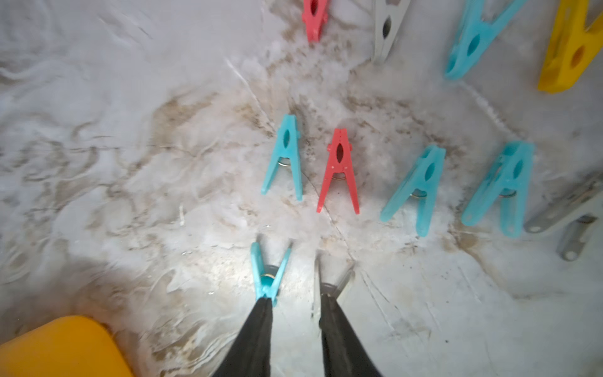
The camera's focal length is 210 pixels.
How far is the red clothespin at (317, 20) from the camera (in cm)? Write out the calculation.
Actual size ≈ 1.5 cm
Edge pixels: (302, 20), (326, 21)
Apparent size = √((326 - 302)² + (21 - 20)²) = 24 px
Depth = focal length · actual size / apparent size = 210 · 1.5 / 24 = 13.1 cm
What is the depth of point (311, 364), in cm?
17.7
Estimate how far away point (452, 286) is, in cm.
15.3
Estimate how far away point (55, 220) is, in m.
0.194
